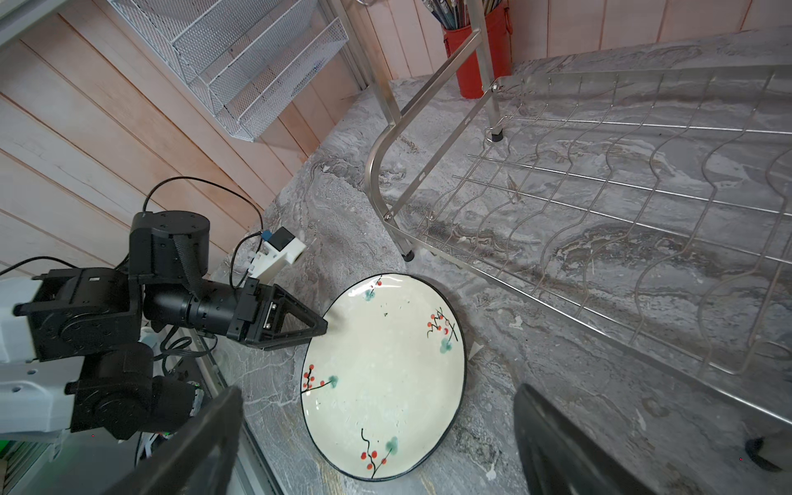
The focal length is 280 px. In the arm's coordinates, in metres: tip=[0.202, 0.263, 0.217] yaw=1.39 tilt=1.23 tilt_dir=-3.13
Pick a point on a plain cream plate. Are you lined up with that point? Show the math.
Plain cream plate: pixel (383, 370)
Spot straight below the gripper: (486, 457)
Error right in the image ≈ -0.088 m
Error up in the image ≈ 0.077 m
Image right, in the arm's axes = (cos(yaw), sin(yaw)) = (cos(1.39), sin(1.39)) = (0.180, 0.984)
Image up, in the arm's axes = (-sin(yaw), cos(yaw)) = (-0.984, 0.180)
Move = error right * image right + error up * image up = -0.088 * (0.180, 0.984) + 0.077 * (-0.984, 0.180) = (-0.092, -0.073) m
Goal = tip + move = (0.202, 0.263) + (-0.092, -0.073) = (0.110, 0.190) m
Distance to move = sqrt((-0.092)^2 + (-0.073)^2) = 0.117 m
Lined up (within 0.02 m)? 0.117 >= 0.02, so no
